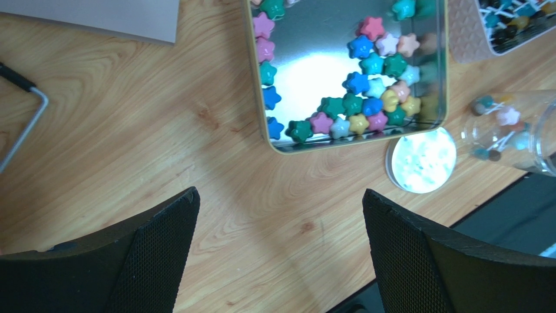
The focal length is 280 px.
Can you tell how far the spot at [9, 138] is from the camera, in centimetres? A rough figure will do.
Maybe 27 cm.

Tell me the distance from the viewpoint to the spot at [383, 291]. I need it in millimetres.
119 mm, roughly.

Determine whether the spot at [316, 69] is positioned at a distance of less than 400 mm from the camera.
Yes.

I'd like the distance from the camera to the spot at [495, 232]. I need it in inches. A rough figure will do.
Maybe 15 in.

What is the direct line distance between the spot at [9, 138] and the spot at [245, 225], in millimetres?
~245 mm

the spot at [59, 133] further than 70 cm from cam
No.

